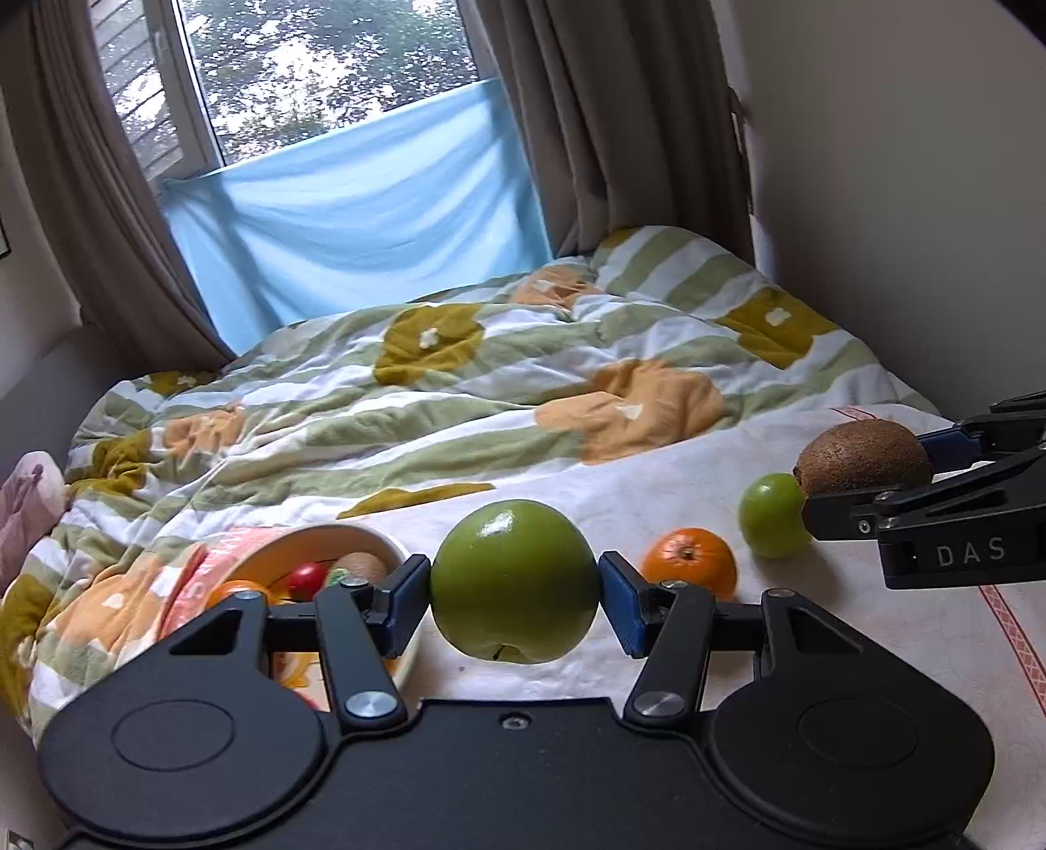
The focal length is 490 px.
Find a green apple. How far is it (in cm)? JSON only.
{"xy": [516, 581], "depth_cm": 12.6}
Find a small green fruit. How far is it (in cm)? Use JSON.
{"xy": [772, 516], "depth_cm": 26.6}
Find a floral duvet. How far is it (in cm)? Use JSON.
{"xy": [457, 391], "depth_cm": 87.5}
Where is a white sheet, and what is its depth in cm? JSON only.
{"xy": [654, 484], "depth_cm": 36.5}
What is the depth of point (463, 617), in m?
0.129
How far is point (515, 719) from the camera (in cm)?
6.3
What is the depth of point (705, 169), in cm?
115.0
